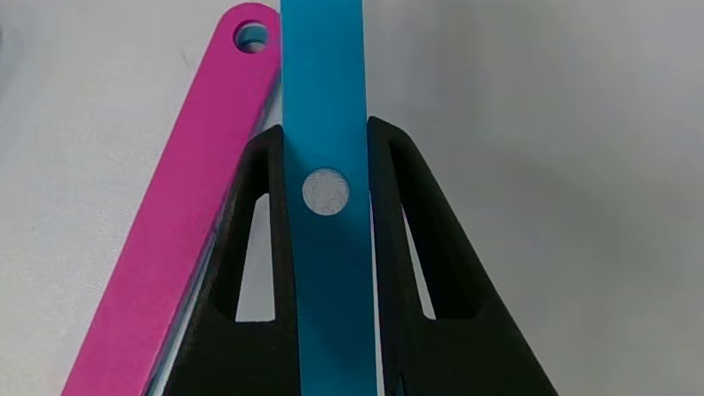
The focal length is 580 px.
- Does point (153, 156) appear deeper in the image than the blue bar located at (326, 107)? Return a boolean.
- True
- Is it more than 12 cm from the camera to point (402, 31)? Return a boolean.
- True
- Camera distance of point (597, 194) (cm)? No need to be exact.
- Roughly 16 cm
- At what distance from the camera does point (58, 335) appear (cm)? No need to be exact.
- Roughly 15 cm
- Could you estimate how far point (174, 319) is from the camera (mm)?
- Roughly 149 mm
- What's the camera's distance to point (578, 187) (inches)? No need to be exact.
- Roughly 6 in
